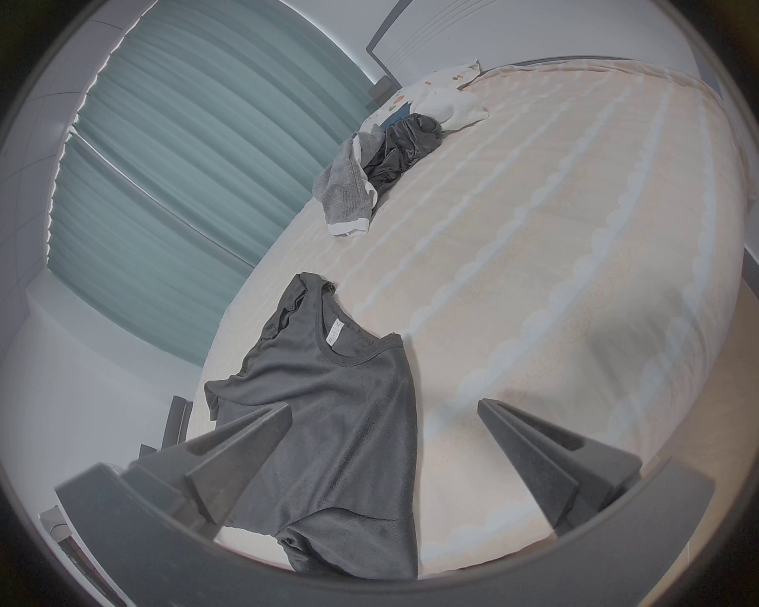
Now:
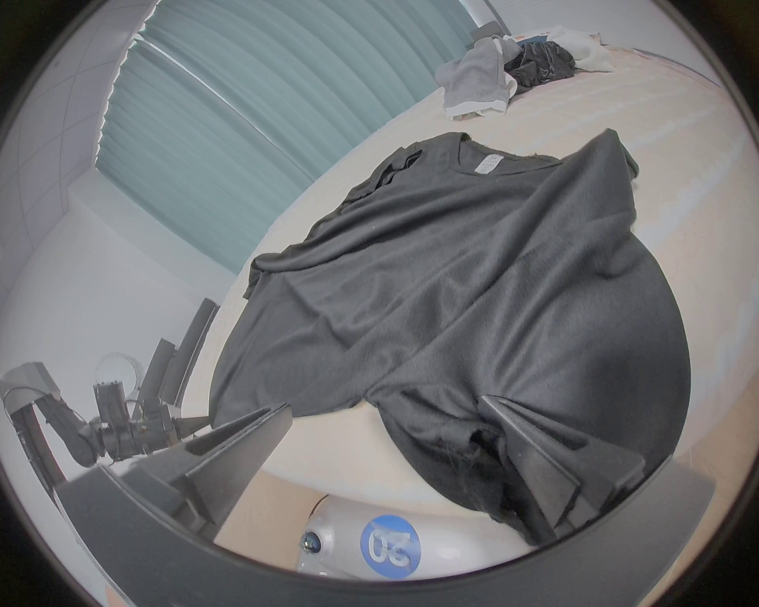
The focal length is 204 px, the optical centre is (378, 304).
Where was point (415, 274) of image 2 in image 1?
[295, 440]
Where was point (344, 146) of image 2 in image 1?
[274, 228]
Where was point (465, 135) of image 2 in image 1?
[327, 284]
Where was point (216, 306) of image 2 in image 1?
[187, 402]
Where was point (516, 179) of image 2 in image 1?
[339, 368]
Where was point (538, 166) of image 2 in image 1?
[358, 347]
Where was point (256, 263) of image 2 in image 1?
[209, 388]
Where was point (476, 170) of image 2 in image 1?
[327, 338]
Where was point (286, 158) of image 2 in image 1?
[222, 249]
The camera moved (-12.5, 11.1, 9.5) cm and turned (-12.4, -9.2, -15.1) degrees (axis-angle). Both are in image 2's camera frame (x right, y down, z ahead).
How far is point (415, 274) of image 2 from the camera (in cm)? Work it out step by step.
Same point in image 1: (295, 440)
Lens distortion: too large to triangulate
Estimated depth ≈ 15.7 cm
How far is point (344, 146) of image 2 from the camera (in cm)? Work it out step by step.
Same point in image 1: (274, 228)
Lens distortion: too large to triangulate
Estimated depth ≈ 130.3 cm
